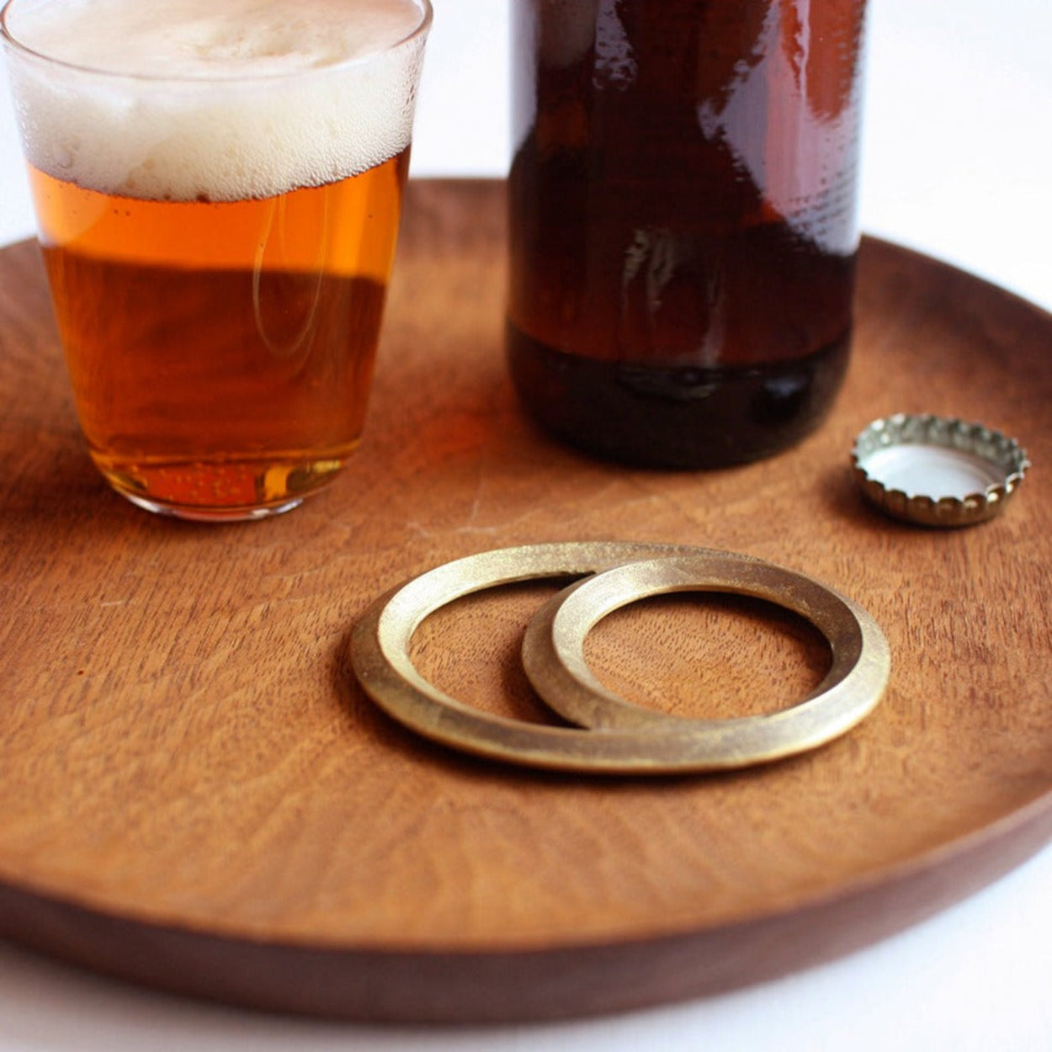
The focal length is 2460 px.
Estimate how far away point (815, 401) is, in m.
0.453
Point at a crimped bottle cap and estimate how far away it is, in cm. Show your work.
Location: (937, 468)
Endpoints: (851, 459), (1022, 479)
Size in the image = √((1022 - 851)² + (479 - 459)²) = 172 px
Physical size ≈ 3.1 cm
Distance from the camera = focal length × physical size / size in the image = 2460 × 3.1 / 172 = 44.3 cm
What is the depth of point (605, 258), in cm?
42.9
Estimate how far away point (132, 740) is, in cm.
37.1
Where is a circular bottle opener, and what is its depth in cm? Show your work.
Location: (619, 740)
Endpoints: (350, 651), (884, 672)
Size in the image = √((884 - 350)² + (672 - 651)²) = 534 px
Physical size ≈ 8.2 cm
Distance from the camera = focal length × physical size / size in the image = 2460 × 8.2 / 534 = 37.8 cm
